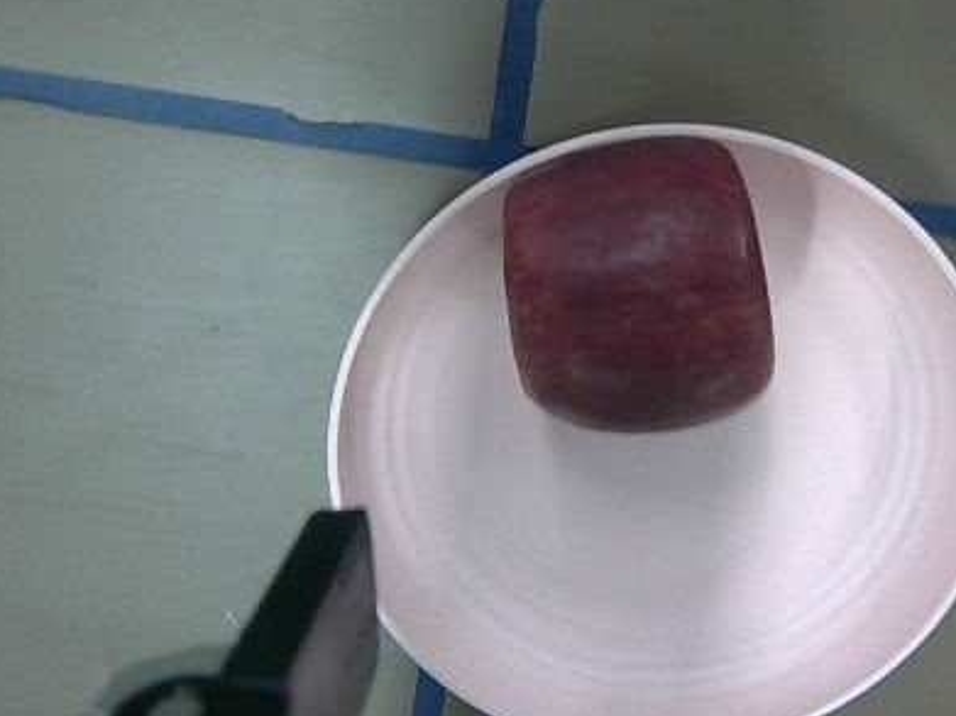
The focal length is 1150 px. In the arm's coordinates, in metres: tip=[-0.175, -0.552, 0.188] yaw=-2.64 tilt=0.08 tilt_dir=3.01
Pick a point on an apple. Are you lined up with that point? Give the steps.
Apple: pixel (636, 282)
Going straight down, the gripper lands at: (659, 302)
Gap right in the image ≈ -0.005 m
Gap up in the image ≈ 0.005 m
Image right, in the arm's axes = (cos(yaw), sin(yaw)) = (cos(-2.64), sin(-2.64)) = (-0.877, -0.481)
Image up, in the arm's axes = (-sin(yaw), cos(yaw)) = (0.481, -0.877)
Move = gap right × image right + gap up × image up = -0.005 × (-0.877, -0.481) + 0.005 × (0.481, -0.877) = (0.007, -0.002) m
New position = tip + move = (-0.175, -0.552) + (0.007, -0.002) = (-0.168, -0.554) m
Distance to move = √(0.007² + (-0.002)²) = 0.007 m
Lined up (within 0.02 m)? 0.007 < 0.02, so yes
